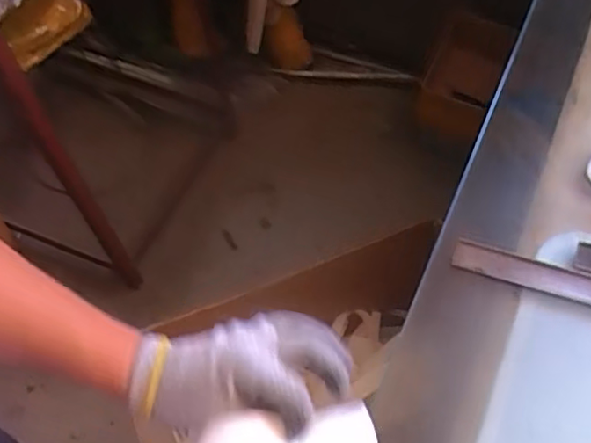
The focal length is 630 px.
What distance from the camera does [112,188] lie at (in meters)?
1.867

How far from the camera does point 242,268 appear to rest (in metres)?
1.484

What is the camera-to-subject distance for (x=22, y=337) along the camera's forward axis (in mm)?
420

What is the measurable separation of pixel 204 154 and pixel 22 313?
1.393 m

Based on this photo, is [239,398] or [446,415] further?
[446,415]

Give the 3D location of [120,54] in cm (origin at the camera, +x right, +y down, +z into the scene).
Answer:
(-46.7, -44.1, 183.8)

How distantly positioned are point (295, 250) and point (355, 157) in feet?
1.627

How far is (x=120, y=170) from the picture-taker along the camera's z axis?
6.051ft

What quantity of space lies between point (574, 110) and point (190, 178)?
1270 millimetres

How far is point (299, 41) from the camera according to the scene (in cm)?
178.0

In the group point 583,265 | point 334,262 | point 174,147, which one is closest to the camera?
point 583,265

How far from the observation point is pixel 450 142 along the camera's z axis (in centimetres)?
166.5

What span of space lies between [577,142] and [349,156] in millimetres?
1239

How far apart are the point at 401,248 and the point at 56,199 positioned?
108.9cm

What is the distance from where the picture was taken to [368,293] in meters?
0.976

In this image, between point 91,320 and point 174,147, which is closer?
point 91,320

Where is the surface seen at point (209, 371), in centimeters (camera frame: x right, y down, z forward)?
(-5.9, 10.6, 43.4)

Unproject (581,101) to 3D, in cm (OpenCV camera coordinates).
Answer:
(31.5, -13.0, 68.4)

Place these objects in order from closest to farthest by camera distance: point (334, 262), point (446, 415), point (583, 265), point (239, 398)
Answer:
1. point (239, 398)
2. point (446, 415)
3. point (583, 265)
4. point (334, 262)

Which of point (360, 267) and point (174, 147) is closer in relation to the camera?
point (360, 267)

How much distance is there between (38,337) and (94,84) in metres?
1.495

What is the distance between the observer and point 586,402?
479 millimetres

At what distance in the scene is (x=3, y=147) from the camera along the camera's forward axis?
5.377 feet
